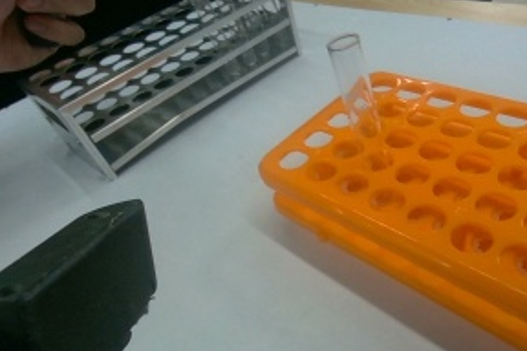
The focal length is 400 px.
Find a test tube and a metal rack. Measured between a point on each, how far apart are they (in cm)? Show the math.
Test tube: pixel (343, 46), depth ~ 17.3 cm
Metal rack: pixel (139, 81), depth ~ 34.6 cm
Offset in the image plane ~ 17.2 cm
Depth offset = 34.6 - 17.3 = 17.3 cm
Straight-line distance = sqrt(offset in the image plane**2 + depth offset**2) = sqrt(17.2**2 + 17.3**2) = 24.4 cm
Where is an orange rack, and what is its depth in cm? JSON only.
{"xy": [432, 198], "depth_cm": 19.1}
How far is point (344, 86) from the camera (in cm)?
18.6
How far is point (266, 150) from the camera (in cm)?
33.0
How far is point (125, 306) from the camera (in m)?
0.076
